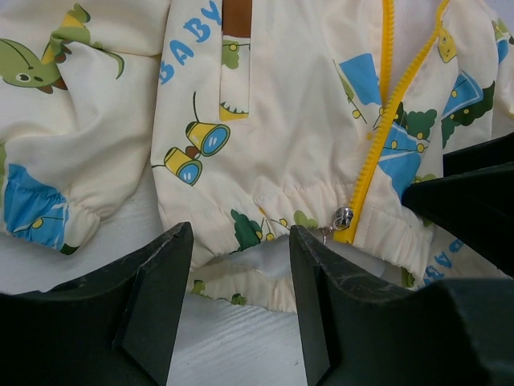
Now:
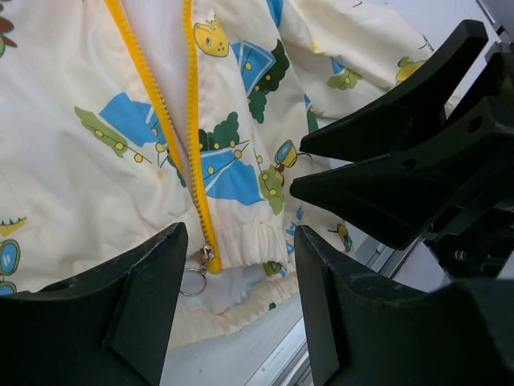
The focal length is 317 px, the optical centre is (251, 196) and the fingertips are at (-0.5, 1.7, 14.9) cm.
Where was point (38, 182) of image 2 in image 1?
[275, 87]
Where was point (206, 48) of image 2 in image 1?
[440, 43]
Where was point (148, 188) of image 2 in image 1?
[354, 142]
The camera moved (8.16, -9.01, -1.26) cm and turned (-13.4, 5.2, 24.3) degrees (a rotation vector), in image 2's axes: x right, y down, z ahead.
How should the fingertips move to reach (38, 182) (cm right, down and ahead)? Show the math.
Match in image 1: (275, 87)
Lens distortion: small
With the camera's turn undone = (275, 87) rotated by (13.4, -5.2, -24.3) degrees = (178, 3)
Shift in y = 3 - 182 = -179 px
Pixels from centre = 3 - 196 = -193 px
Depth = (focal length * move down - pixels from centre * move ahead) / shift = (317 * (-9.01) - (-193) * (-1.26)) / (-179) = (-2856.17 - 243.18) / (-179) = -3099.35 / (-179) = 17.3 cm
Right of the camera ≈ -11.8 cm
Down from the camera ≈ -0.8 cm
From the fingertips = (right, down, depth) - fingertips = (-11.8, -0.8, 17.3) - (-0.5, 1.7, 14.9) = (-11.3, -2.5, 2.4) cm
Between the fingers? no
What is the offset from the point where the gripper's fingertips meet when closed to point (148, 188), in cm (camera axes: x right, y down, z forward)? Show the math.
Match in image 1: (354, 142)
Lens distortion: small
With the camera's turn undone = (354, 142) rotated by (13.4, -5.2, -24.3) degrees = (282, 30)
Shift in y = 30 - 188 = -158 px
Pixels from centre = 30 - 196 = -166 px
Depth = (focal length * move down - pixels from centre * move ahead) / shift = (317 * (-9.01) - (-166) * (-1.26)) / (-158) = (-2856.17 - 209.16) / (-158) = -3065.33 / (-158) = 19.4 cm
Right of the camera = (x - centre x) * depth / focal length = (148 - 251) * 19.4 / 317 = -6.3 cm
Down from the camera = (y - centre y) * depth / focal length = (188 - 196) * 19.4 / 317 = -0.5 cm
From the fingertips = (right, down, depth) - fingertips = (-6.3, -0.5, 19.4) - (-0.5, 1.7, 14.9) = (-5.8, -2.2, 4.5) cm
Between the fingers? no
